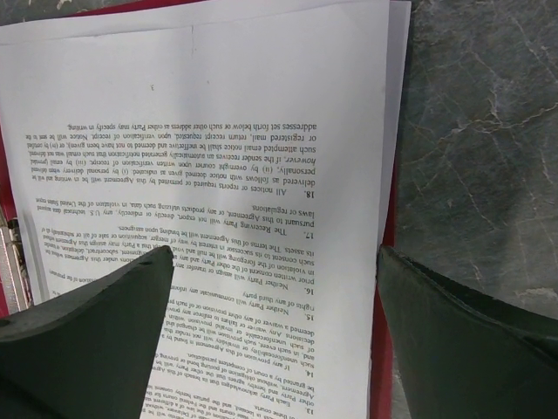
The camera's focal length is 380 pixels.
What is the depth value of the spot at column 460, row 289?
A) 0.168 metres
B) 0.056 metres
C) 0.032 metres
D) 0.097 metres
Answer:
D
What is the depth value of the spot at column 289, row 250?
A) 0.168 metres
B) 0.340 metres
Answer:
A
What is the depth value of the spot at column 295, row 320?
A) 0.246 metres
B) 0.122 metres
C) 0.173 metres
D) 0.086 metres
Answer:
C
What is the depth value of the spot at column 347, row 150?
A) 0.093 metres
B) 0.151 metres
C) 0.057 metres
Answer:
B
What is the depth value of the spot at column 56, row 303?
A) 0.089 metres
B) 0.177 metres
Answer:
A
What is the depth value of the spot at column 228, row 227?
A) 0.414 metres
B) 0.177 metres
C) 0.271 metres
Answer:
B
